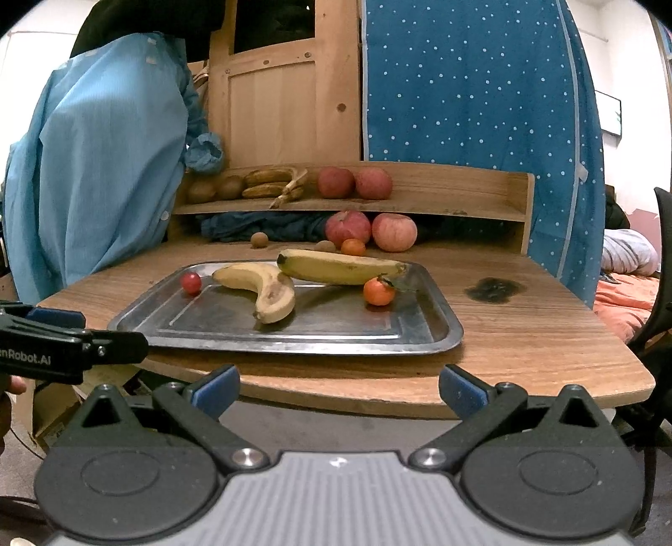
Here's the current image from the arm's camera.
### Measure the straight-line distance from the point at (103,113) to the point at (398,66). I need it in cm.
I get 54.8 centimeters.

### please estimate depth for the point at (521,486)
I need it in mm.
40 millimeters from the camera.

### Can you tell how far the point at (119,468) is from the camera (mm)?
It's roughly 41 millimeters from the lens.

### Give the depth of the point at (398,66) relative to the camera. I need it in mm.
470 millimeters or so.

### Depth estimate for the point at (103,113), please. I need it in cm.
I'd say 35.4 centimeters.

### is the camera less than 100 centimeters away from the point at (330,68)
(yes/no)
yes

